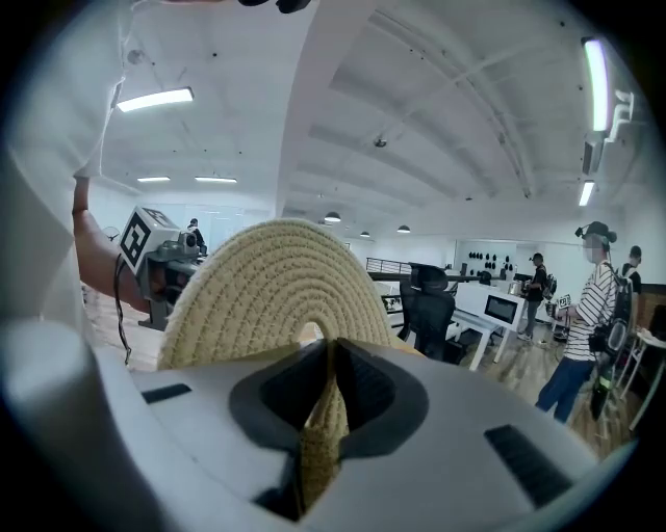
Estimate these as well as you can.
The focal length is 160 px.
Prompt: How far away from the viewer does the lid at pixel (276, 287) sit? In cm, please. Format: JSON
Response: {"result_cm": 10.6}

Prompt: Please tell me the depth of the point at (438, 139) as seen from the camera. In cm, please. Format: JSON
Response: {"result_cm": 220.6}

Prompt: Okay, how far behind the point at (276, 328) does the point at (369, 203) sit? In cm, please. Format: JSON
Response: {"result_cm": 607.5}

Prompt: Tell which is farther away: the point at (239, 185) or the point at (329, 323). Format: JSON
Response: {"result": "point at (239, 185)"}

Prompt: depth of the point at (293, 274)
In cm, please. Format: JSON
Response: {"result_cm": 11.3}

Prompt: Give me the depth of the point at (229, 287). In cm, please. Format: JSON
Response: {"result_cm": 9.3}

